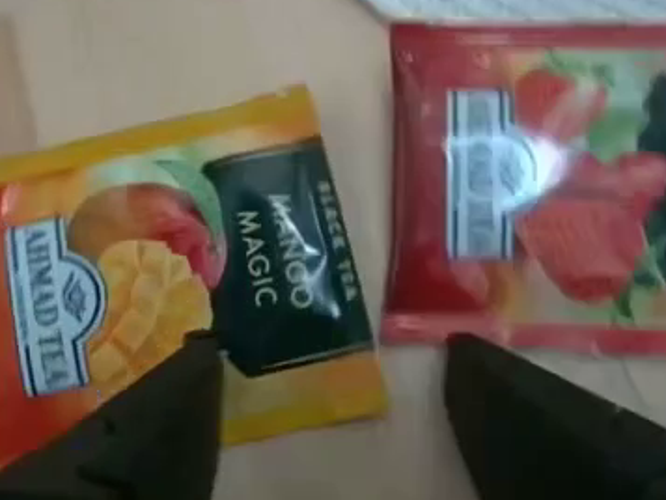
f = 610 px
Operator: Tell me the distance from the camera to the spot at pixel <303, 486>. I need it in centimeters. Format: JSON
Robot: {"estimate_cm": 9.2}
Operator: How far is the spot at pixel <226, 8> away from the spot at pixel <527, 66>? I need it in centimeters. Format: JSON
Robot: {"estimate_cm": 5.9}
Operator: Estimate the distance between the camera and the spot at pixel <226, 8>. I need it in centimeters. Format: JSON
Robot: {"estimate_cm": 12.2}
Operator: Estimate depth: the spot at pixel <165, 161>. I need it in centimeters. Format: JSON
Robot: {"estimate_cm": 10.8}
